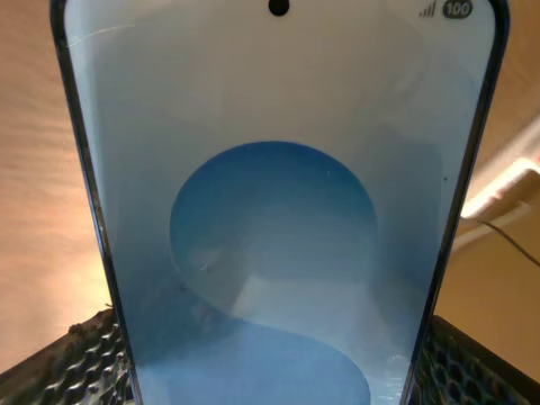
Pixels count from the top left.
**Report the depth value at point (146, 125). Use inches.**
2.7

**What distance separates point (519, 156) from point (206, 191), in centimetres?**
48.4

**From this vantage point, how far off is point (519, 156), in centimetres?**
43.5

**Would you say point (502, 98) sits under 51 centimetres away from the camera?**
yes

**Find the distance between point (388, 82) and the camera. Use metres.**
0.065

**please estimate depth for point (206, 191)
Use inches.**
2.9

